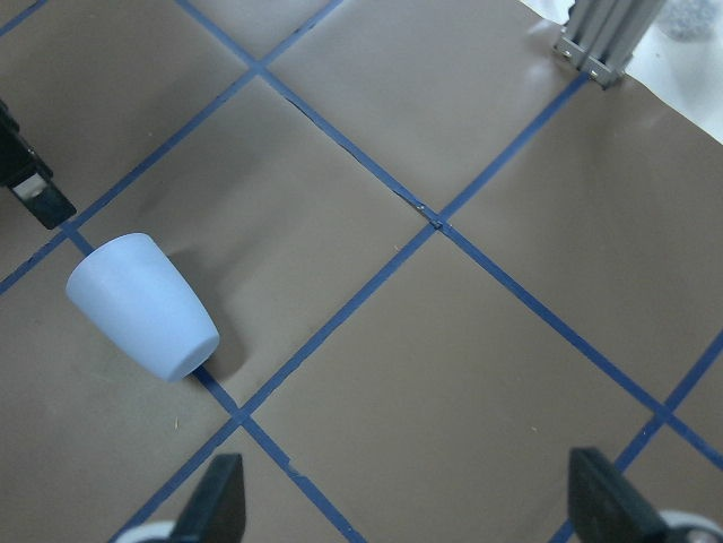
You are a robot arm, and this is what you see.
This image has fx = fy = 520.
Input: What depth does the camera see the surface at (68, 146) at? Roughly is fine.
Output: Roughly 51 cm from the viewpoint.
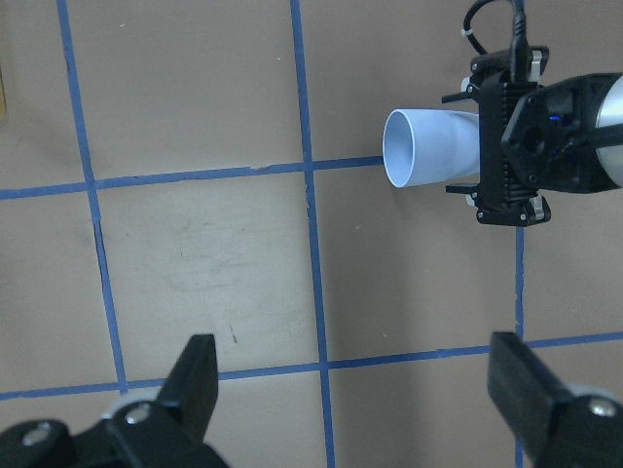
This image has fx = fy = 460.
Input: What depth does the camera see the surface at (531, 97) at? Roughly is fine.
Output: Roughly 30 cm from the viewpoint.
